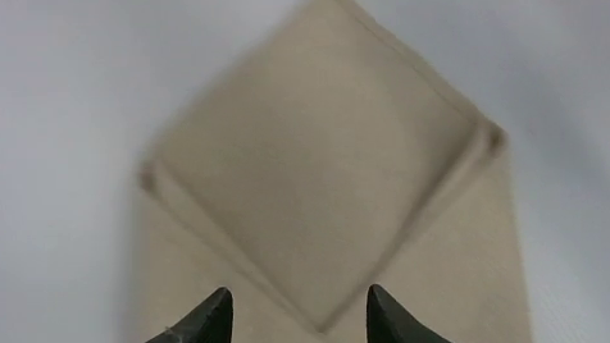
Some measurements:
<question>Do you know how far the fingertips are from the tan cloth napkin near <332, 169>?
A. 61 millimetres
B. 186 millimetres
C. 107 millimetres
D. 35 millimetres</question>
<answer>B</answer>
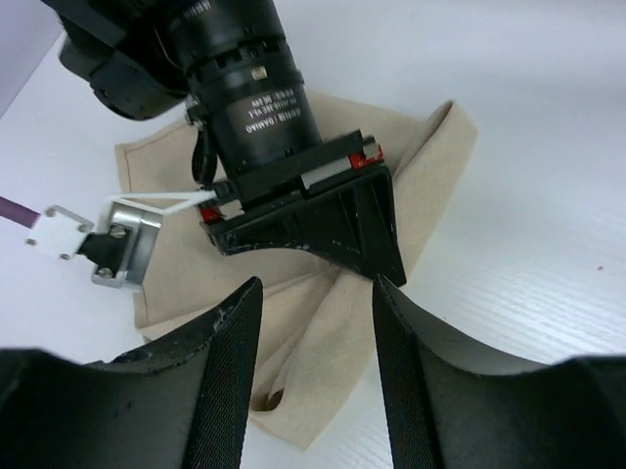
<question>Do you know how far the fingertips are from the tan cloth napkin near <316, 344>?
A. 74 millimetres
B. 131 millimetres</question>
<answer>B</answer>
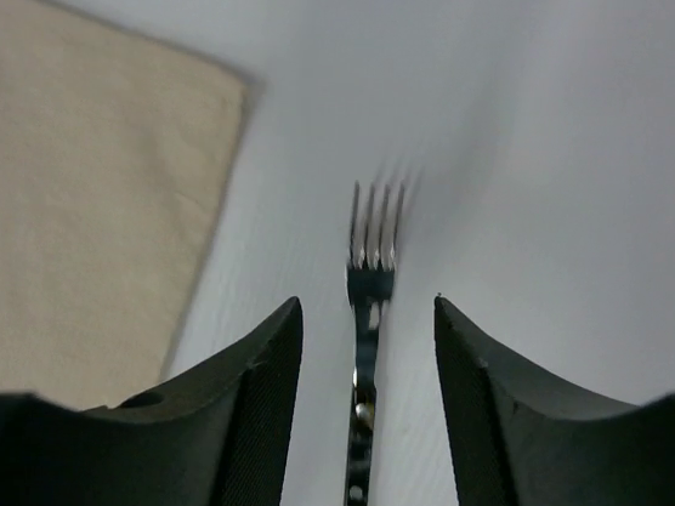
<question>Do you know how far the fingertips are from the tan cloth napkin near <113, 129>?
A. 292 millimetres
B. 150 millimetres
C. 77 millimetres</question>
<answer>B</answer>
